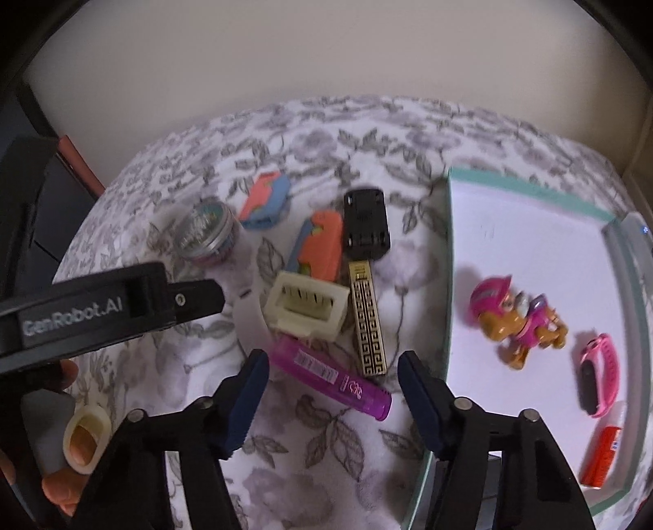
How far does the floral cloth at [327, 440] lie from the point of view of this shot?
About 145 millimetres
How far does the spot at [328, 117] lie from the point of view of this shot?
About 330 millimetres
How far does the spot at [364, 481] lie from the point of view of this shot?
About 127 millimetres
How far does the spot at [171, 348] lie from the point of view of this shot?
About 200 millimetres
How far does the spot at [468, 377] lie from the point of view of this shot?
About 142 millimetres
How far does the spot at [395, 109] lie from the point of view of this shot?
About 309 millimetres
